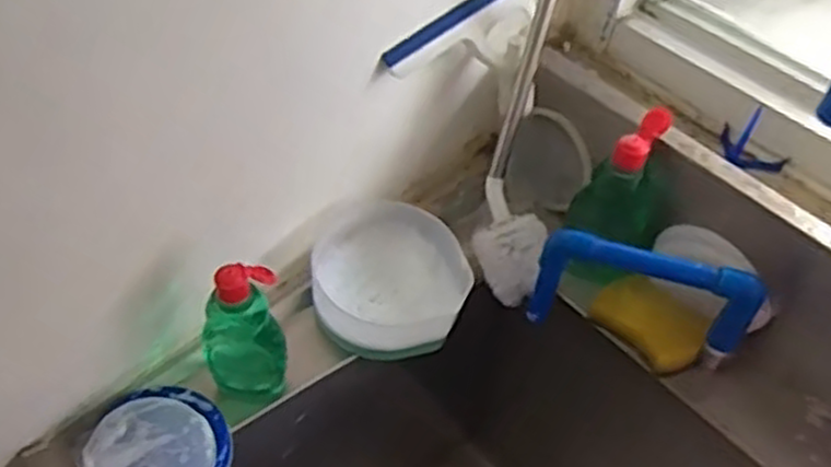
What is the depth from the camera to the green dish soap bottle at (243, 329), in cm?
67.9
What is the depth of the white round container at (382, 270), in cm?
77.3
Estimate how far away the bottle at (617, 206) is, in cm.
76.4
